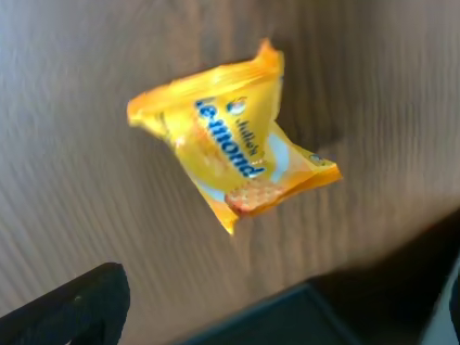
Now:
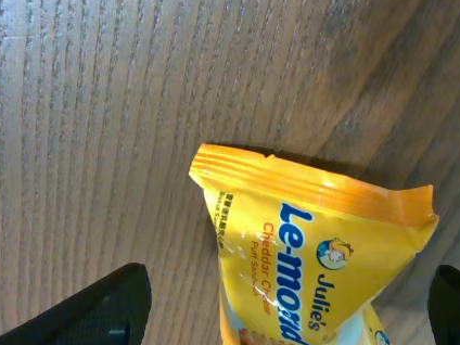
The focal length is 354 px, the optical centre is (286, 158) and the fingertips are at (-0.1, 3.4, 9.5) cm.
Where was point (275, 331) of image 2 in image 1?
[239, 177]
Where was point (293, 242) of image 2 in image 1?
[212, 112]
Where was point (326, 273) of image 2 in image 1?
[239, 117]
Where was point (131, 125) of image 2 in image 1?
[75, 117]
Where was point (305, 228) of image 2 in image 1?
[214, 103]
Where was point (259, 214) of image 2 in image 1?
[184, 112]
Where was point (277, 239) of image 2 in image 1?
[202, 117]
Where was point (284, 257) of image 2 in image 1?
[212, 124]
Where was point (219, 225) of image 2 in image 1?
[165, 132]
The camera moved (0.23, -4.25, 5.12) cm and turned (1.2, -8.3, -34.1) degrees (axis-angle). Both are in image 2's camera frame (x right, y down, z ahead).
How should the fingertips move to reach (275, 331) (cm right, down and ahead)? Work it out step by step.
In image 1: (239, 177)
Lens distortion: small
Without the rotation = (239, 177) rotated by (-1.2, 8.3, 34.1) degrees = (283, 169)
Shift in y = 169 − 331 = -162 px
Pixels from centre = 169 − 158 = 11 px
Depth = (focal length × move down − pixels from centre × move ahead) ÷ shift = (354 × (-4.25) − 11 × 5.12) ÷ (-162) = (-1504.5 − 56.32) ÷ (-162) = -1560.82 ÷ (-162) = 9.6 cm
Right of the camera = (x − centre x) × depth ÷ focal length = (275 − 286) × 9.6 ÷ 354 = -0.3 cm
Down from the camera = (y − centre y) × depth ÷ focal length = (331 − 158) × 9.6 ÷ 354 = 4.7 cm
From the fingertips = (right, down, depth) − fingertips = (-0.3, 4.7, 9.6) − (-0.1, 3.4, 9.5) = (-0.2, 1.3, 0.1) cm
Between the fingers? maybe
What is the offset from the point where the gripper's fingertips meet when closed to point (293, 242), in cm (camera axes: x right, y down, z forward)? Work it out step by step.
In image 1: (212, 112)
Lens distortion: small
Without the rotation = (212, 112) rotated by (-1.2, 8.3, 34.1) degrees = (297, 101)
Shift in y = 101 − 242 = -141 px
Pixels from centre = 101 − 158 = -57 px
Depth = (focal length × move down − pixels from centre × move ahead) ÷ shift = (354 × (-4.25) − (-57) × 5.12) ÷ (-141) = (-1504.5 − (-291.84)) ÷ (-141) = -1212.66 ÷ (-141) = 8.6 cm
Right of the camera = (x − centre x) × depth ÷ focal length = (293 − 286) × 8.6 ÷ 354 = 0.2 cm
Down from the camera = (y − centre y) × depth ÷ focal length = (242 − 158) × 8.6 ÷ 354 = 2.0 cm
From the fingertips = (right, down, depth) − fingertips = (0.2, 2.0, 8.6) − (-0.1, 3.4, 9.5) = (0.3, -1.4, -0.9) cm
Between the fingers? maybe
